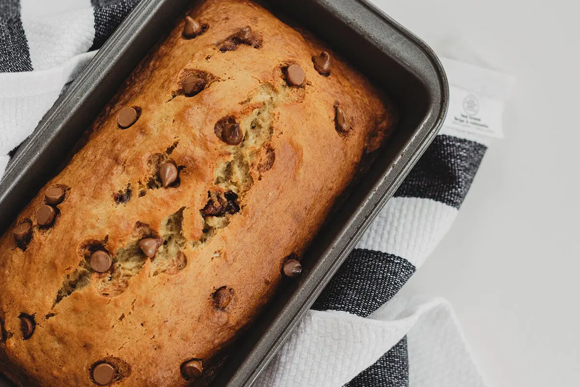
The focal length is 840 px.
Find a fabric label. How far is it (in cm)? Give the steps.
Position in the image: (474, 112)
Opposite edges: (449, 100), (501, 125)
Span in the image = sqrt((501 - 449)^2 + (125 - 100)^2) = 58 px
True span: about 2.7 cm
Depth = focal length * true span / span in the image = 840 * 2.7 / 58 = 39.1 cm
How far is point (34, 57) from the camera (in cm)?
35.3
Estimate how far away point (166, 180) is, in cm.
31.7
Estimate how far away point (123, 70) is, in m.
0.352
